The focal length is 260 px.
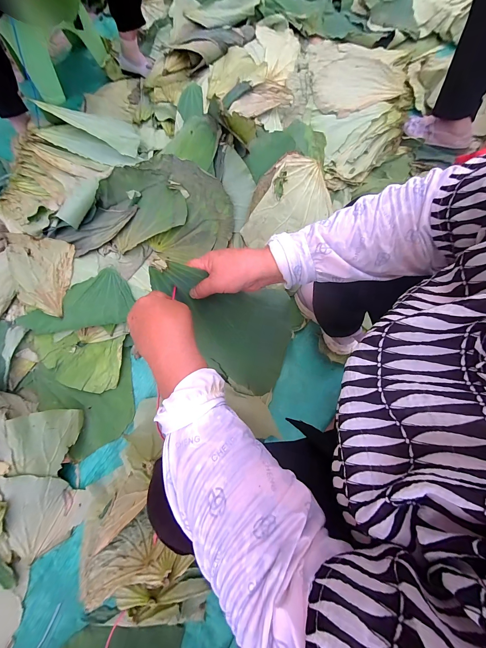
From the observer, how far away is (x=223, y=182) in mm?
695

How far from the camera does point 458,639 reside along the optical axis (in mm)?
103

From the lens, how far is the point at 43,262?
70.4 centimetres

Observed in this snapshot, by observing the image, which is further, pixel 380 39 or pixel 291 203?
pixel 380 39

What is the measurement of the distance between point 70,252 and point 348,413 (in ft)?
2.728

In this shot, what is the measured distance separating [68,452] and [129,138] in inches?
38.76

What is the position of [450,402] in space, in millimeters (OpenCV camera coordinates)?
(119, 45, 153)

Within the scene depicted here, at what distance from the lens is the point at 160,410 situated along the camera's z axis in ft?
0.756

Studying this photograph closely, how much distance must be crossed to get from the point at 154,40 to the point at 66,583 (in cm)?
188.5

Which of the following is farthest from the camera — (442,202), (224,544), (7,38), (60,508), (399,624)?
(7,38)

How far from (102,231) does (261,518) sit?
851 mm

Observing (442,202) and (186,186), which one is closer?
(442,202)

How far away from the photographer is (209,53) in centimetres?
98.1

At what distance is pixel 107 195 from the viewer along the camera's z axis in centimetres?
78.7

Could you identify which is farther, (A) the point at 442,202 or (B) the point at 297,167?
(B) the point at 297,167

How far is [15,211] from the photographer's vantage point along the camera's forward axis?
0.842 meters

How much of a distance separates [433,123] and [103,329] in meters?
1.272

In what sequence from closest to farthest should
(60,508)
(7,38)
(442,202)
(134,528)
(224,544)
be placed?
(224,544), (442,202), (134,528), (60,508), (7,38)

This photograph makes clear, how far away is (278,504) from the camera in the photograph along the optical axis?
194 mm

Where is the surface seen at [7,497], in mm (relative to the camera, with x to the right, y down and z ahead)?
(-520, 384, 563)

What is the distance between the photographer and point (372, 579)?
141 millimetres

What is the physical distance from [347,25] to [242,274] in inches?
58.76

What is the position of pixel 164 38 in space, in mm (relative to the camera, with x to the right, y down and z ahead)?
(-341, -1236, 1174)
